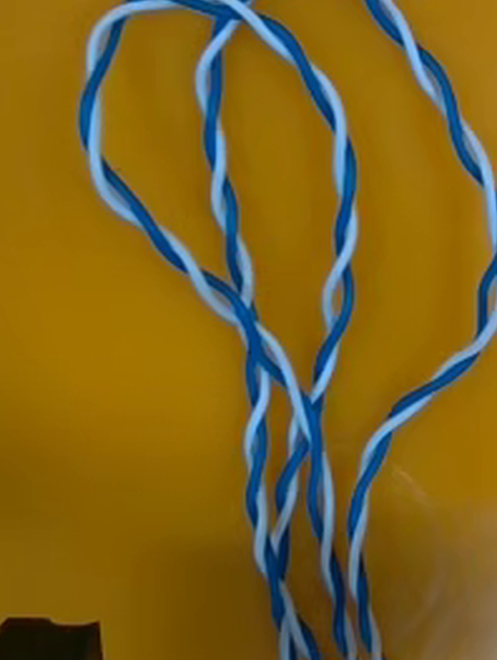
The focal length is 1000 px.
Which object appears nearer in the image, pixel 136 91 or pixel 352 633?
pixel 136 91

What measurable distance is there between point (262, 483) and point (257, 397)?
11 mm

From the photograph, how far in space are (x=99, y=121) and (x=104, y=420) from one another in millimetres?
37

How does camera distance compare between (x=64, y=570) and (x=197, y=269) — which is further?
(x=64, y=570)

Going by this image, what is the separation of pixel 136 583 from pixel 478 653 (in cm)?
4.4

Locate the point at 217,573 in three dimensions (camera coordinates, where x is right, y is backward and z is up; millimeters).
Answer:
(-4, -126, -29)

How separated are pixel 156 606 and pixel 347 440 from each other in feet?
0.105

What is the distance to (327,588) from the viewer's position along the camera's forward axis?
0.412 feet

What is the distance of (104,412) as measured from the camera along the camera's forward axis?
0.389 feet

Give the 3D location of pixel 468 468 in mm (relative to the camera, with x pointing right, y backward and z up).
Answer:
(26, -120, -16)

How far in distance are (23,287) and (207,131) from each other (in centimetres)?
2.7

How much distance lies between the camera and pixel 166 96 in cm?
10.4

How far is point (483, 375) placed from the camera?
115 mm

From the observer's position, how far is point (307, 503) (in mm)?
121

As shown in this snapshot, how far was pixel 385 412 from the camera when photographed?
0.384 feet

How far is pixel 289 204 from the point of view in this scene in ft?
0.354

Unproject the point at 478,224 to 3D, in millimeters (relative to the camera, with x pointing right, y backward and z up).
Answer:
(25, -108, 12)

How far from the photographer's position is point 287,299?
0.368 ft

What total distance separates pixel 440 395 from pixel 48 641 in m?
0.049

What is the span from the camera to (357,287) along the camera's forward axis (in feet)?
0.366
